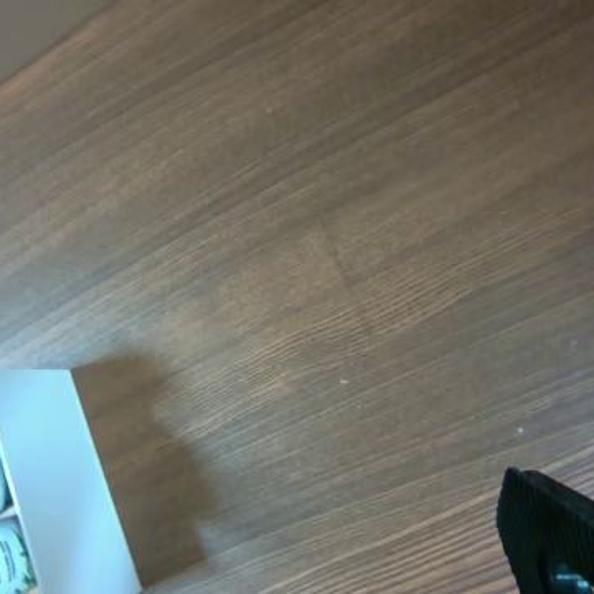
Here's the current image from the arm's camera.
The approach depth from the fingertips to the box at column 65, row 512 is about 20 centimeters.
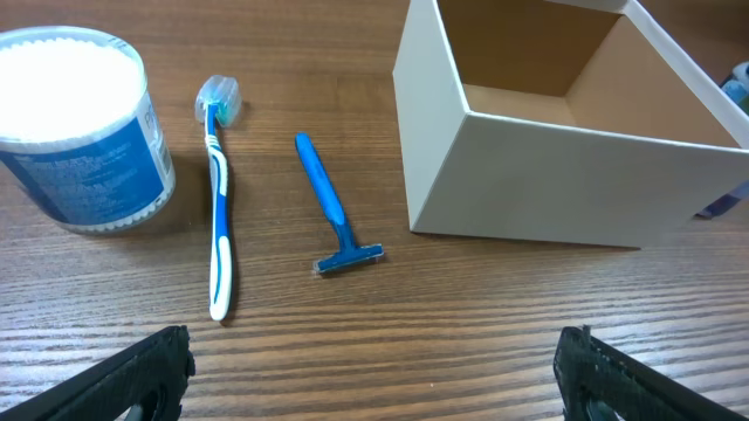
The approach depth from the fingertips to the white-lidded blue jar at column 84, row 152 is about 10 centimeters.
